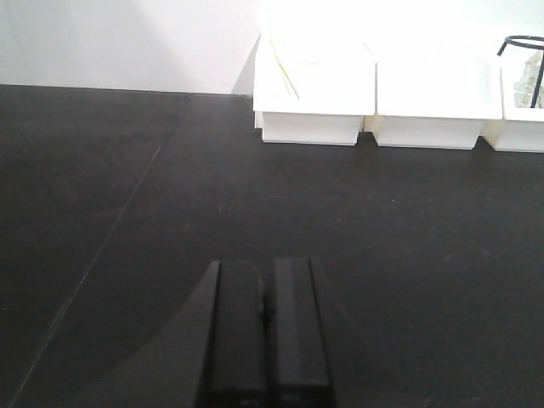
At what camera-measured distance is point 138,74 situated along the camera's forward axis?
74.7 centimetres

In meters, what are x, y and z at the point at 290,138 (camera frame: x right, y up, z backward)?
(0.034, 0.062, -0.569)

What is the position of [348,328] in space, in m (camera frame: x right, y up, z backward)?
(0.017, -0.029, -0.085)

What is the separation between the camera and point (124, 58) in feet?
2.407

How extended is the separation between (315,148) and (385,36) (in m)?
0.270

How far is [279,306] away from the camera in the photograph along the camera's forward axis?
9.1cm

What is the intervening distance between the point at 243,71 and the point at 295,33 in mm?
111

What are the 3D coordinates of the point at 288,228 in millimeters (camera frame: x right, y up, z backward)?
(23, -42, -405)

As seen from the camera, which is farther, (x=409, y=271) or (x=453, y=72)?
(x=453, y=72)

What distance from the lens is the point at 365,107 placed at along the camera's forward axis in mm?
527

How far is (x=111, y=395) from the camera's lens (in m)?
0.063

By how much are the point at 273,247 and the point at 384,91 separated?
0.896ft

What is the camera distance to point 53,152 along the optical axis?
0.528 metres

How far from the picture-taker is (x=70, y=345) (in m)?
0.282

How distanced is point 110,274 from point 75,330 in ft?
0.189

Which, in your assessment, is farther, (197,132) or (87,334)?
(197,132)

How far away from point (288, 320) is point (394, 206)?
0.381 m

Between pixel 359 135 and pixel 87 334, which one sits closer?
pixel 87 334

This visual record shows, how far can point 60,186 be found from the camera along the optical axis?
45.8cm

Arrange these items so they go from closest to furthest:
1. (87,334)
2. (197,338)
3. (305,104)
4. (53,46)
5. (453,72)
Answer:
(197,338), (87,334), (305,104), (453,72), (53,46)

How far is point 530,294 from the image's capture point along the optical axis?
343 millimetres

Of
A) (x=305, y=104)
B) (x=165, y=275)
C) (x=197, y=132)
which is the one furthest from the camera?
(x=197, y=132)

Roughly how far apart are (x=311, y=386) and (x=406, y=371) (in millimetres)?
238
